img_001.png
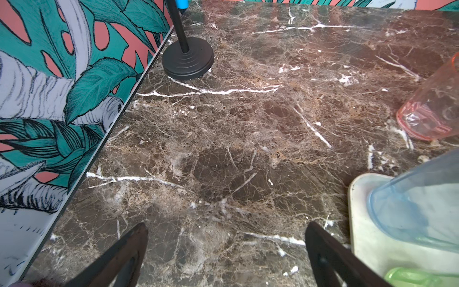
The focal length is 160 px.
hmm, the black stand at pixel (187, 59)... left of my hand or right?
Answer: left
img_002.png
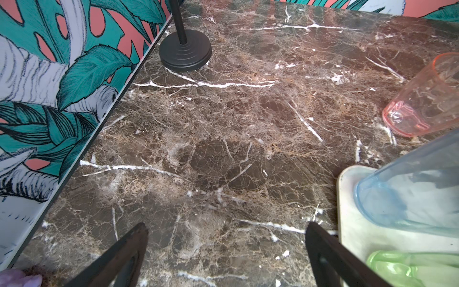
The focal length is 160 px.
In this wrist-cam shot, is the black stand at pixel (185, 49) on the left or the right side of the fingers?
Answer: left
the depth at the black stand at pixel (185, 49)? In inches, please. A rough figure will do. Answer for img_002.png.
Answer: 13 inches
